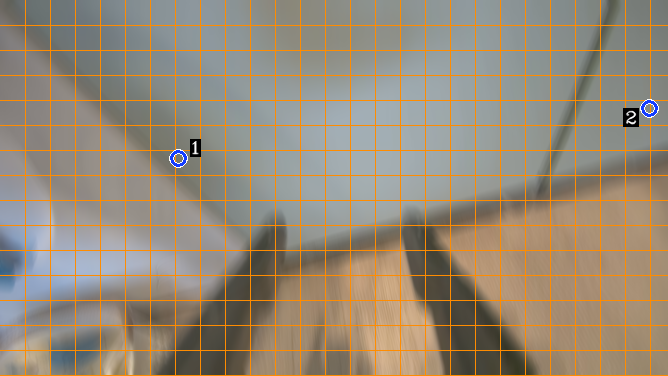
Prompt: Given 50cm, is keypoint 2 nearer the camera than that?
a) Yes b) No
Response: a

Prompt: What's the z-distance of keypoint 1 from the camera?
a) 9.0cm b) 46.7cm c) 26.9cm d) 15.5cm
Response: c

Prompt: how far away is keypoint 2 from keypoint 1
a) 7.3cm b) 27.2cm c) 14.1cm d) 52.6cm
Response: d

